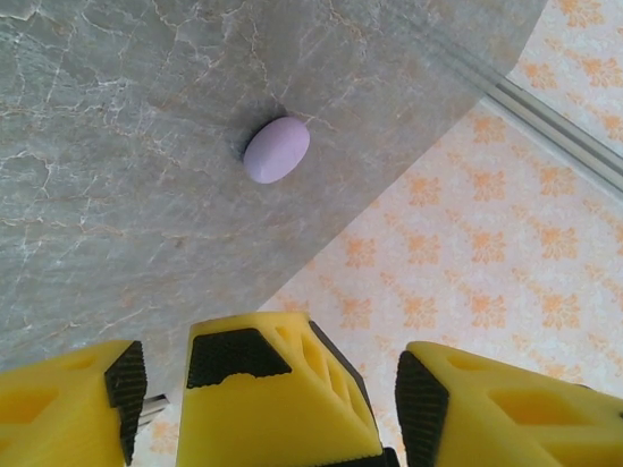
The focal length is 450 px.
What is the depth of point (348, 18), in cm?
26.2
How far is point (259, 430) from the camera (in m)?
0.10
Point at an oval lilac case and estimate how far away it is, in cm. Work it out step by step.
Position in the image: (277, 150)
Opposite edges: (250, 175), (303, 122)
Apparent span = √((303 − 250)² + (175 − 122)²) = 75 px
Actual span ≈ 4.9 cm
Depth = focal length × actual span ÷ apparent span = 450 × 4.9 ÷ 75 = 29.4 cm
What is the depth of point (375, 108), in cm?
39.5
